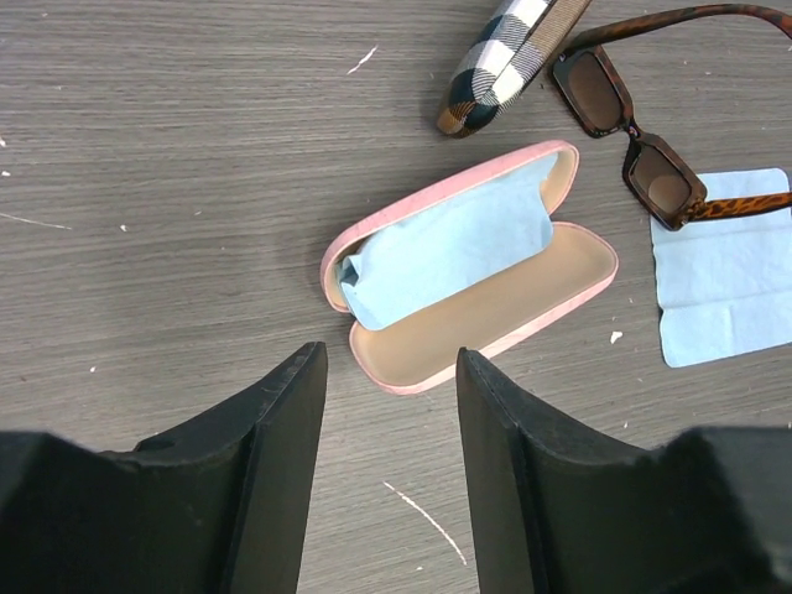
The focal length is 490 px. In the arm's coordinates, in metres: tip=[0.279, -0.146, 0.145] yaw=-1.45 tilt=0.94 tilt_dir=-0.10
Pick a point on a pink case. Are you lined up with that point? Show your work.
Pink case: at (408, 358)
Spot straight below the gripper: (324, 332)
Gap right in the image ≈ 0.039 m
Gap up in the image ≈ -0.012 m
Image right, in the arm's axes = (cos(yaw), sin(yaw)) = (cos(-1.45), sin(-1.45)) = (0.121, -0.993)
Image up, in the arm's axes = (-sin(yaw), cos(yaw)) = (0.993, 0.121)
Move = gap right · image right + gap up · image up = 0.039 · (0.121, -0.993) + (-0.012) · (0.993, 0.121) = (-0.007, -0.040) m
New position = tip + move = (0.279, -0.146) + (-0.007, -0.040) = (0.272, -0.186) m
Length of the move = √((-0.007)² + (-0.040)²) = 0.041 m
Lined up (within 0.02 m)? 0.041 ≥ 0.02, so no
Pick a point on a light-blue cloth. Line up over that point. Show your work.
Light-blue cloth: at (425, 259)
Spot straight below the gripper: (324, 332)
Gap right in the image ≈ 0.053 m
Gap up in the image ≈ 0.042 m
Image right, in the arm's axes = (cos(yaw), sin(yaw)) = (cos(-1.45), sin(-1.45)) = (0.121, -0.993)
Image up, in the arm's axes = (-sin(yaw), cos(yaw)) = (0.993, 0.121)
Move = gap right · image right + gap up · image up = 0.053 · (0.121, -0.993) + 0.042 · (0.993, 0.121) = (0.048, -0.048) m
New position = tip + move = (0.279, -0.146) + (0.048, -0.048) = (0.327, -0.194) m
Length of the move = √(0.048² + (-0.048)²) = 0.068 m
Lined up already (within 0.02 m)? 0.068 ≥ 0.02, so no
